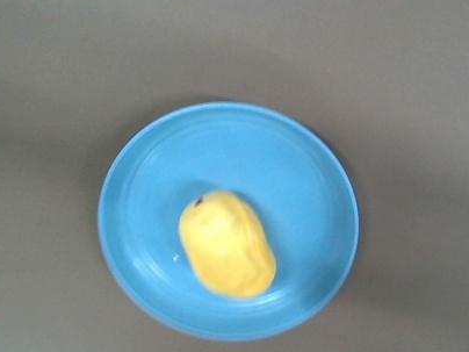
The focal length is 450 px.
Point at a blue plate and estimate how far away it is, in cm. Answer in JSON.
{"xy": [243, 149], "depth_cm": 33.5}
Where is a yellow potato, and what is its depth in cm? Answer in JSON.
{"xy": [219, 228], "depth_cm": 31.3}
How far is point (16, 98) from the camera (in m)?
0.324
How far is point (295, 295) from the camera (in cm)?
37.3
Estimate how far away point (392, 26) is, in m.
0.313
